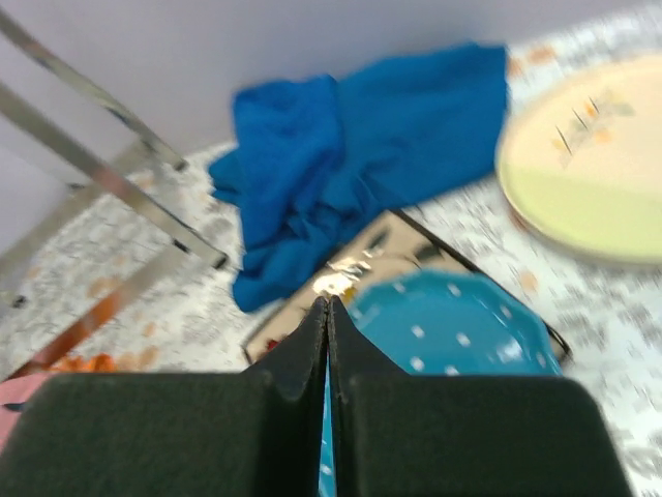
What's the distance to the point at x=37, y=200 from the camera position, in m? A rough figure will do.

~0.84 m.

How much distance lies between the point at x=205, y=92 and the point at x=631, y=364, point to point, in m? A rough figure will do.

~0.62 m.

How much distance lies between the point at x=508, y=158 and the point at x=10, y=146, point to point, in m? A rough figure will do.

~0.92 m.

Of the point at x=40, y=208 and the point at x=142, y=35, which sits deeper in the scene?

The point at x=40, y=208.

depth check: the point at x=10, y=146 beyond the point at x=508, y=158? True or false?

True.

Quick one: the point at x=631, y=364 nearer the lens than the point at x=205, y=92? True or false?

True.

